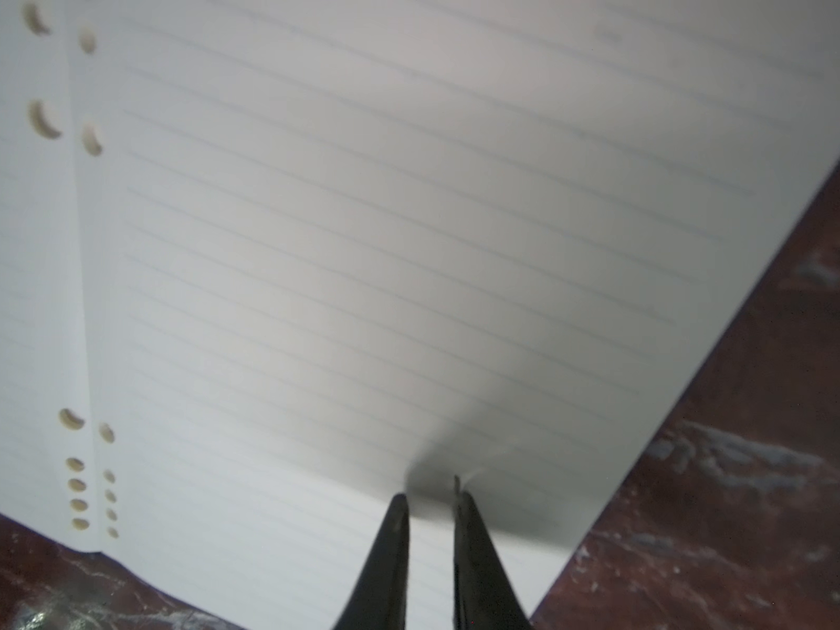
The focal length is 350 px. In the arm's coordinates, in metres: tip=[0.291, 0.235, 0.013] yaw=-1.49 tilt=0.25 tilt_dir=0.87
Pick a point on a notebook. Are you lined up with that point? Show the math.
Notebook: pixel (338, 252)
Where the gripper would land: (435, 497)
Offset right in the picture ≈ -0.022 m
Offset up in the picture ≈ 0.064 m
Picture right, in the arm's axes = (cos(yaw), sin(yaw)) = (cos(-1.49), sin(-1.49)) = (0.081, -0.997)
Picture up, in the arm's axes = (-sin(yaw), cos(yaw)) = (0.997, 0.081)
Move = offset right * picture right + offset up * picture up = -0.022 * (0.081, -0.997) + 0.064 * (0.997, 0.081) = (0.062, 0.027) m
Goal = tip + move = (0.291, 0.235) + (0.062, 0.027) = (0.353, 0.262) m
Distance to move = sqrt(0.062^2 + 0.027^2) = 0.068 m
Lined up (within 0.02 m)? 0.068 >= 0.02, so no
